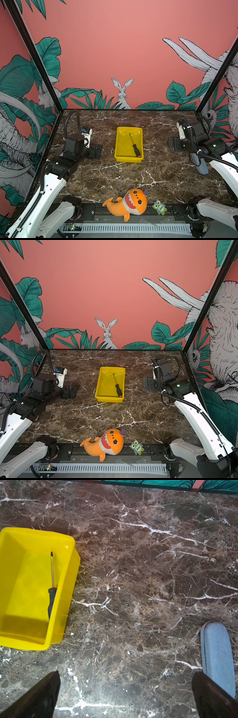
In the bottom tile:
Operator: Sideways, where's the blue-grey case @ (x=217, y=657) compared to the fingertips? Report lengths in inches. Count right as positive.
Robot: 8.1
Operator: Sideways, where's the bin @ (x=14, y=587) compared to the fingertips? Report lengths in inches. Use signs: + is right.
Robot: -11.3
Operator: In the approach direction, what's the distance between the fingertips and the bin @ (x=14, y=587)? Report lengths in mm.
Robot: 272
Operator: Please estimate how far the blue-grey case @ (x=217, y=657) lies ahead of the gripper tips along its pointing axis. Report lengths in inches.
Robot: 5.8
